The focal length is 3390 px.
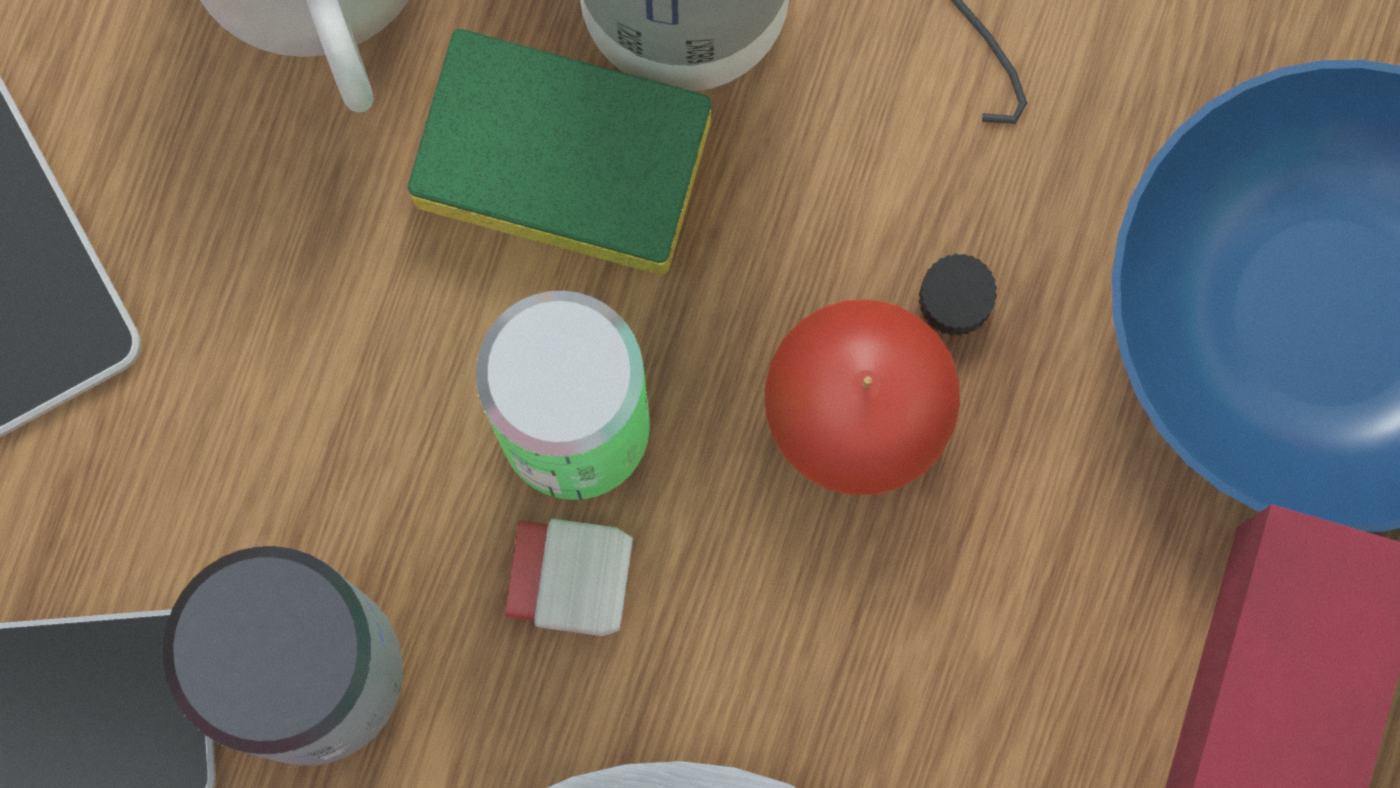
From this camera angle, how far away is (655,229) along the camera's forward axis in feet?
3.878

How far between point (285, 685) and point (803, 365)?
0.210 metres

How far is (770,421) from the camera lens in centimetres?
116.6

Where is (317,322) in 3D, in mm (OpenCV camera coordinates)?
(-136, -25, 1208)

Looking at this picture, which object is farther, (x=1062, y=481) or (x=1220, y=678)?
(x=1062, y=481)

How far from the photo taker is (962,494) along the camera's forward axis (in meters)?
1.199

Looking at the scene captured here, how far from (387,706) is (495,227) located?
176mm

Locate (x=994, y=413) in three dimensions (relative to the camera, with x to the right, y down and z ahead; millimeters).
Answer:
(104, 7, 1203)

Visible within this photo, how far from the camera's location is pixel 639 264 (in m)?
1.199

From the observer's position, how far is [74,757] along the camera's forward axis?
1179mm

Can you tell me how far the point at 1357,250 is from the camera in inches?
47.53

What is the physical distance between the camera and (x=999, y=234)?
3.978ft

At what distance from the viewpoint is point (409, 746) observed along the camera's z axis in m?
1.187

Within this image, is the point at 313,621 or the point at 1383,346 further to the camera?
the point at 1383,346

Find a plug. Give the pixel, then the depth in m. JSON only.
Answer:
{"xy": [569, 576], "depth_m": 1.183}

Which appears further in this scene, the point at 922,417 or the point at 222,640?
the point at 922,417

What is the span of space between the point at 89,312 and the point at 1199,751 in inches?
16.38

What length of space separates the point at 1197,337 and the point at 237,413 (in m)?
0.341
